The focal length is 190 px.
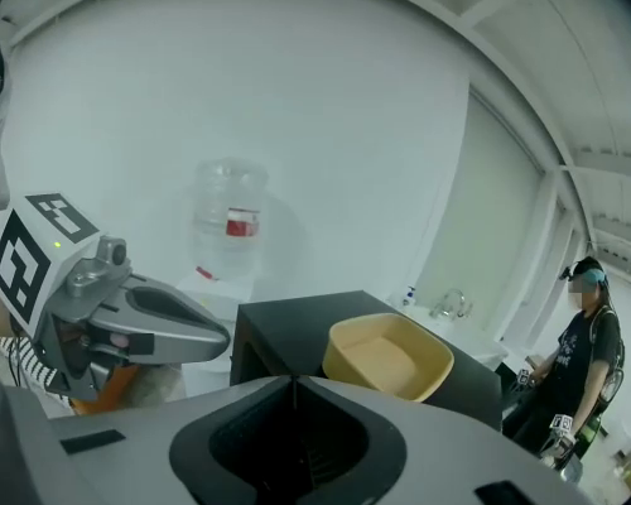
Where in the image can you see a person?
(581, 350)

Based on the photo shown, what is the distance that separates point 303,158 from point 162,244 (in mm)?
835

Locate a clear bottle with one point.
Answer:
(230, 229)

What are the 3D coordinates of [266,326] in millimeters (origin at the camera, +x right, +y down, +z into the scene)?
(-64, 96, 232)

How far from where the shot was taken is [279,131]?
0.81 meters

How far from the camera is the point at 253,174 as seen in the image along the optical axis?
0.64m

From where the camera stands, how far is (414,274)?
3.691 feet

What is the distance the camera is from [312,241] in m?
0.97

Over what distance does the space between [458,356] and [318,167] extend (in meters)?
0.88

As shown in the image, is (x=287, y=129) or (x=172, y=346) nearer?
(x=172, y=346)

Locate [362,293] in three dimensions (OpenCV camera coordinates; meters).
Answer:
(0.123, 0.104, 0.479)

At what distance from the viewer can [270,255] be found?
3.134 feet

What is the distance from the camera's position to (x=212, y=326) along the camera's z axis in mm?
140

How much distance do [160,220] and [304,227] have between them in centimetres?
74.0

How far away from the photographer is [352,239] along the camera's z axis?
1.00 metres

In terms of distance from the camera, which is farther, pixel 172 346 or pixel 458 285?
pixel 458 285

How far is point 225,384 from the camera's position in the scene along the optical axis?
0.75 m

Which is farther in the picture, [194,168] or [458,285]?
[458,285]

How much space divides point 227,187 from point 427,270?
1358 millimetres
